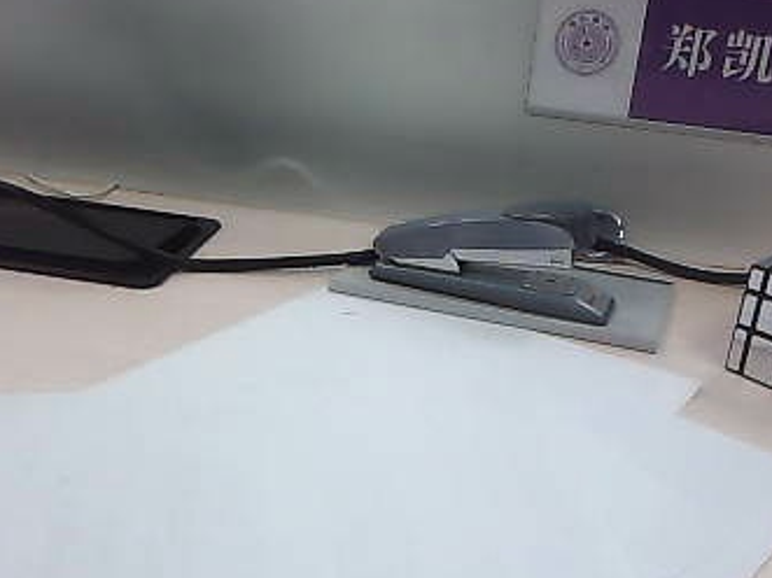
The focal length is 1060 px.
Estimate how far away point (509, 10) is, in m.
0.616
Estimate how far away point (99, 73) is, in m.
0.694
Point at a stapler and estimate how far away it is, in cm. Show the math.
Position in the image: (509, 259)
Edge pixels: (489, 303), (505, 211)
Span in the image = √((505 − 489)² + (303 − 211)²) = 93 px
True span ≈ 5.0 cm
Distance = focal length × true span / span in the image = 1060 × 5.0 / 93 = 57.0 cm
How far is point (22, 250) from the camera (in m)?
0.596
